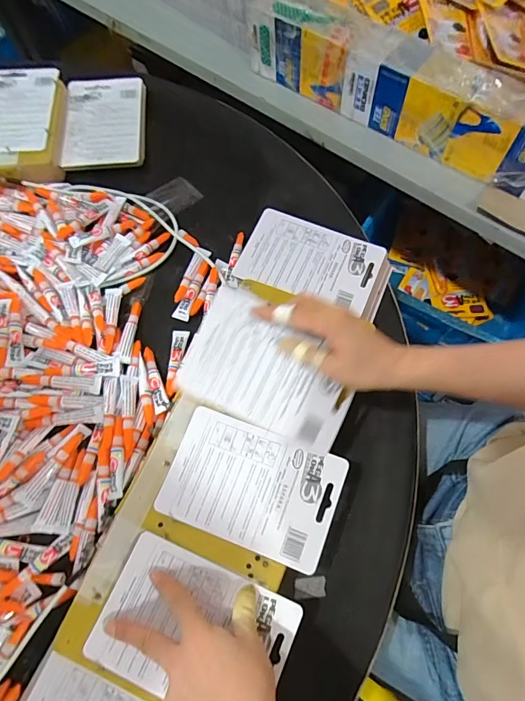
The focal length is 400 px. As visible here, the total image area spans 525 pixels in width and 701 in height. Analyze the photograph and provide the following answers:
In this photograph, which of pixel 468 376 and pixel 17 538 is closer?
pixel 468 376

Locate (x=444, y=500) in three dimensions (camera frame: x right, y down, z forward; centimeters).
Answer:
(21.5, 17.8, 44.6)

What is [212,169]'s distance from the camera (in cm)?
62.7

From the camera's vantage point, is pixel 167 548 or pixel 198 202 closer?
pixel 167 548

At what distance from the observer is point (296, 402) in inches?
15.12

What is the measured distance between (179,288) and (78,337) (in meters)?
0.133

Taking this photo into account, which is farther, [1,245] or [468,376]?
[1,245]

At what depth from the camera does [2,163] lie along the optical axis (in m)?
0.597

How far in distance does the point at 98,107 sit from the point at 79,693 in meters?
0.750

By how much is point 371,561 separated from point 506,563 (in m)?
0.198

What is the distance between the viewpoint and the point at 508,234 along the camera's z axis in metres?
0.538

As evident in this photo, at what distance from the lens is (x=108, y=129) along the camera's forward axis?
0.642 meters

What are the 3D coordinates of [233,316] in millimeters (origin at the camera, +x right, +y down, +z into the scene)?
(-27, -30, 393)

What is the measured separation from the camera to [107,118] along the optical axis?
65.0 centimetres

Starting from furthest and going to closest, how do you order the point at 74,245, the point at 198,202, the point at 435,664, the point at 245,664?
the point at 198,202
the point at 74,245
the point at 435,664
the point at 245,664

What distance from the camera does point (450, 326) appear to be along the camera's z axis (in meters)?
0.700

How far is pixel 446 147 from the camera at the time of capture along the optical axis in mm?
573

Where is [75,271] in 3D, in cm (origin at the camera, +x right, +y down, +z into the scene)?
(-23.3, -9.4, 52.3)

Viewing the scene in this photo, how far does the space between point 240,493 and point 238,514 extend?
0.062 ft

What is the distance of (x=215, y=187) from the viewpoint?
2.021 feet

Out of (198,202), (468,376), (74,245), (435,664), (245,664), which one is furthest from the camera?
(198,202)

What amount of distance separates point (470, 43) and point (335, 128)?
255 mm

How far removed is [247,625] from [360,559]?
142 millimetres
